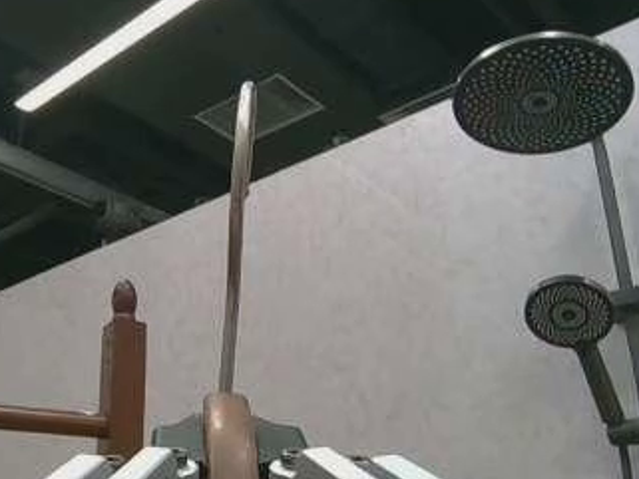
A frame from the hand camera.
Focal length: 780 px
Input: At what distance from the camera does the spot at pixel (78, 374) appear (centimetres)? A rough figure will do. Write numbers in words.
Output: Two hundred nineteen centimetres
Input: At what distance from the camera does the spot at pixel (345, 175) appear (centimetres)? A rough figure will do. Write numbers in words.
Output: One hundred eighty centimetres
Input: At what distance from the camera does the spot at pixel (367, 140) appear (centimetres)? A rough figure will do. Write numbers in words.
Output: One hundred seventy-five centimetres
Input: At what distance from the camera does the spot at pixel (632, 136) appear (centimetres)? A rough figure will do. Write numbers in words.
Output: One hundred forty-three centimetres
